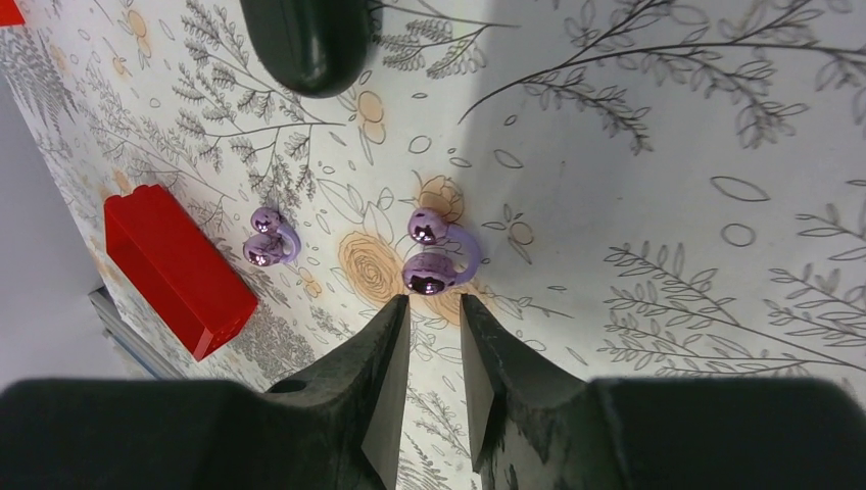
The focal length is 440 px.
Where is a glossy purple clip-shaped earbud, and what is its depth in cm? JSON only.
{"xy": [266, 254], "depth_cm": 20.9}
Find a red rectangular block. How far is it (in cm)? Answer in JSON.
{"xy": [170, 260], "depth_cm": 25.1}
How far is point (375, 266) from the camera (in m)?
0.186
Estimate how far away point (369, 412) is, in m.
0.068
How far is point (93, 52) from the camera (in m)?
0.237
